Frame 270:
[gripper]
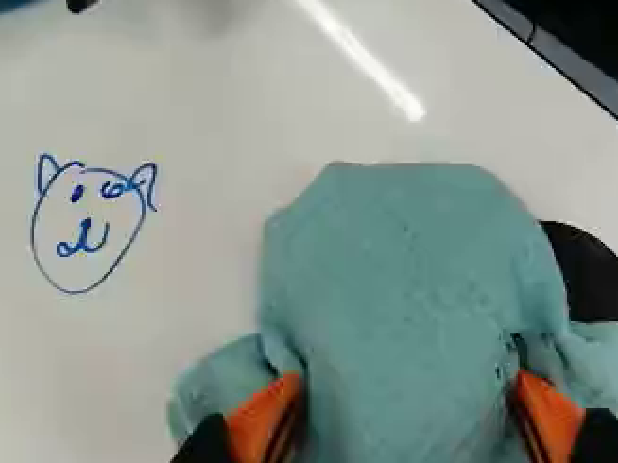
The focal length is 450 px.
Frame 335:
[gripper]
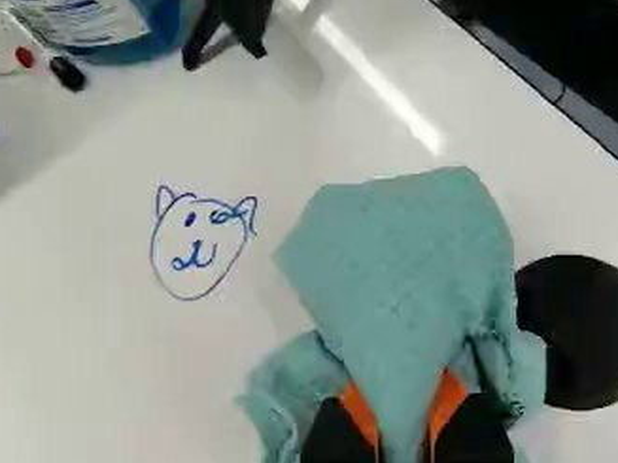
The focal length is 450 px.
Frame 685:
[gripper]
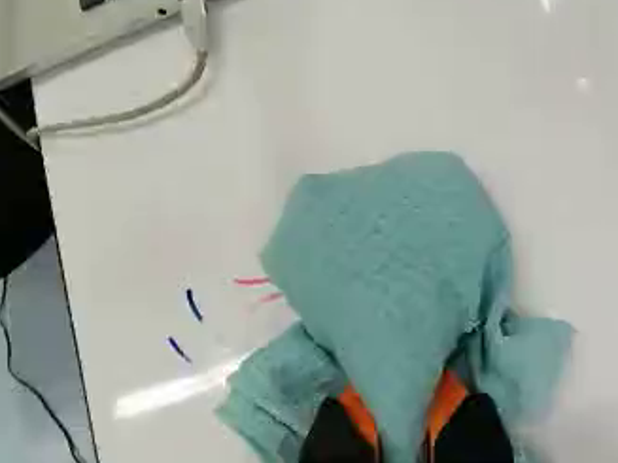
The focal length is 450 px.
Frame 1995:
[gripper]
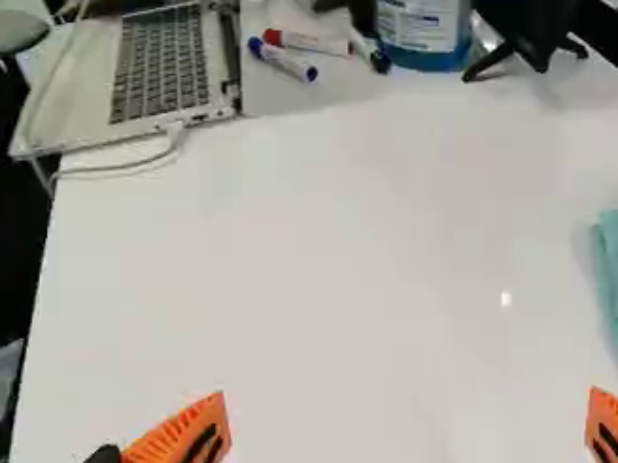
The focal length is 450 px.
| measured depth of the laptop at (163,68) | 24.0 in. |
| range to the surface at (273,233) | 15.5 in. |
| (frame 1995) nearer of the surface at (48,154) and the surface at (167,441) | The surface at (167,441). |
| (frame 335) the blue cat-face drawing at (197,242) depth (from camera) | 13.3 in. |
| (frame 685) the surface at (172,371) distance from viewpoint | 9.5 in. |
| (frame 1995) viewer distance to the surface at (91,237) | 16.9 in. |
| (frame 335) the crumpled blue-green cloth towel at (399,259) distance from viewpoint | 6.5 in. |
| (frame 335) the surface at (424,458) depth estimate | 4.8 in. |
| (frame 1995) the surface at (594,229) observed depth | 13.0 in. |
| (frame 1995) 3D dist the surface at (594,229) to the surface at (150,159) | 16.3 in. |
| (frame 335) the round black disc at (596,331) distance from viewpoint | 8.7 in. |
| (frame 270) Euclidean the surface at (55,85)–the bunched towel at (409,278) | 10.7 in. |
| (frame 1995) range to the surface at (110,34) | 27.6 in. |
